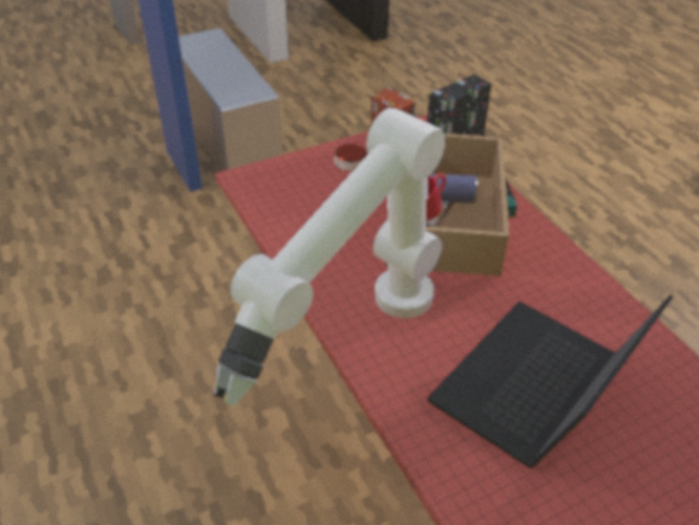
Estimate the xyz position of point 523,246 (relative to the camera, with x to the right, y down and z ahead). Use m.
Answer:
(0.409, -0.037, 1.762)

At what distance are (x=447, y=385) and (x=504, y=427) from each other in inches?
5.32

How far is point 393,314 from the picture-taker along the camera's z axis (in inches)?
62.56

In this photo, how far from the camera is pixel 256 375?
1.25 m

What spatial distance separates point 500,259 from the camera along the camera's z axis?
165.2 centimetres

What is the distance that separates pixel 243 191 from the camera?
1.91 m

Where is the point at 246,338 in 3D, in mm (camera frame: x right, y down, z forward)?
(-169, 125, 1250)

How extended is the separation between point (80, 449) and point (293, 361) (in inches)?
25.52

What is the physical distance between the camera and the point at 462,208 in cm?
186.0

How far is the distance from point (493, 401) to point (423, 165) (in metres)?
0.47

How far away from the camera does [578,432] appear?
1385 mm

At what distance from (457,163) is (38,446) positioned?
138.0cm

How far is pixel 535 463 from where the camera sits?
1.31m

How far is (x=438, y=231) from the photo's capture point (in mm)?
1619

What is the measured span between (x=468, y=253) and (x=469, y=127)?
1.511ft

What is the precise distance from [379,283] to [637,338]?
55.6 cm

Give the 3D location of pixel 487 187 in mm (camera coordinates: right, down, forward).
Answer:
(354, -191, 1923)

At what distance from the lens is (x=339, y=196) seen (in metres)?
1.29
